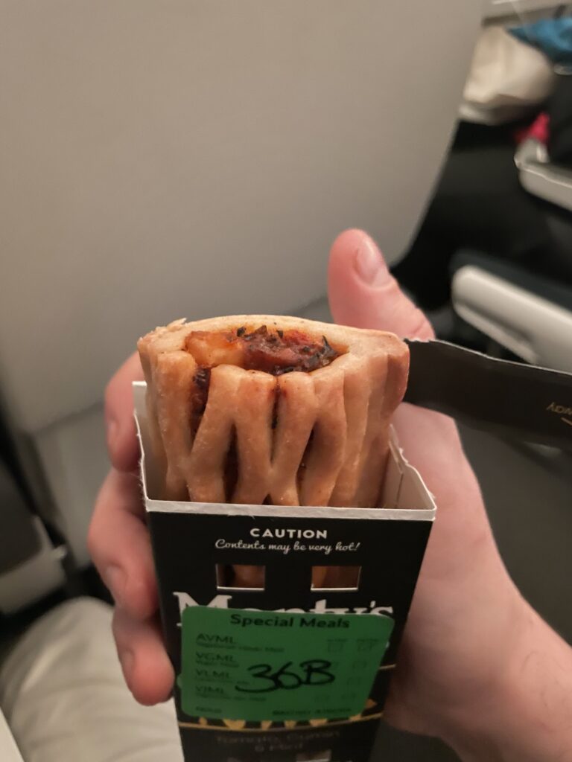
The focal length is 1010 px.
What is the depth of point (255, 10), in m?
0.34
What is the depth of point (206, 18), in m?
0.33
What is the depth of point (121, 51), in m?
0.32
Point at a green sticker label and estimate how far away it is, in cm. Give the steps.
Pixel: (279, 663)
Edges: (183, 667), (381, 658)
Size in pixels = √((381 - 183)² + (667 - 658)²) = 198 px
Actual size ≈ 5.3 cm
Distance = focal length × actual size / size in pixels = 1010 × 5.3 / 198 = 27.0 cm
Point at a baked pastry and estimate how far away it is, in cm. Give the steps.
Pixel: (273, 409)
Edges: (147, 402), (392, 414)
Size in pixels = √((392 - 147)² + (414 - 402)²) = 245 px
Actual size ≈ 5.8 cm
Distance = focal length × actual size / size in pixels = 1010 × 5.8 / 245 = 23.9 cm
